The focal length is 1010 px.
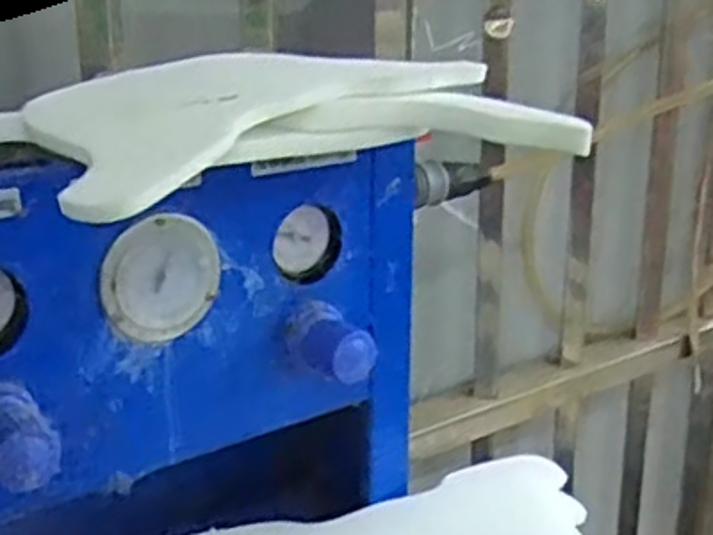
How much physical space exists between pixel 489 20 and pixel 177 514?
1.313 feet

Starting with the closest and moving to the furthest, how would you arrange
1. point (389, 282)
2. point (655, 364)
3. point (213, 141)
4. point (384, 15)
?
1. point (213, 141)
2. point (389, 282)
3. point (384, 15)
4. point (655, 364)

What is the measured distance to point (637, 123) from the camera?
87.5cm

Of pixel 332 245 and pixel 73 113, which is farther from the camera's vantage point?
pixel 332 245

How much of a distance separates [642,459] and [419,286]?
1.091ft

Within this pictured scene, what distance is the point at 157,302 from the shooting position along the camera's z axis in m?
0.450

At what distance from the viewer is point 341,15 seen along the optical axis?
78.4 centimetres

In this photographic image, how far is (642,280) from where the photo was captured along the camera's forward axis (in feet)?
2.994

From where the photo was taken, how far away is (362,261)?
0.520 m

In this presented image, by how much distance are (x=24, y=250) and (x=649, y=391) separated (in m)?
0.687

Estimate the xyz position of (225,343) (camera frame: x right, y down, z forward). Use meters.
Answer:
(-0.063, 0.036, 0.482)

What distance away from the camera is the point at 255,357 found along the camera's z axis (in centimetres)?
49.9

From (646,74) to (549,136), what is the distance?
45.2 centimetres

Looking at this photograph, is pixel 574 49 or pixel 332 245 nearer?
pixel 332 245

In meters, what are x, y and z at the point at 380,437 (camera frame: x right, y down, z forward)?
(0.013, 0.095, 0.562)

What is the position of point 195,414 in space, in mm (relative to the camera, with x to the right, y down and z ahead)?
(-78, 71, 483)

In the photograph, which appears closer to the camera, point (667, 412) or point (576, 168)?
point (576, 168)

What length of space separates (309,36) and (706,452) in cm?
59.4

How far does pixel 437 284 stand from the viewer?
79.6 cm

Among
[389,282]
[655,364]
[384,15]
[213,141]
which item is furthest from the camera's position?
[655,364]

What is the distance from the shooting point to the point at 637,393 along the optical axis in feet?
3.094

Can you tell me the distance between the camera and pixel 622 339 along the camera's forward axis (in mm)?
916

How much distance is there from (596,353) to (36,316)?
1.941 feet
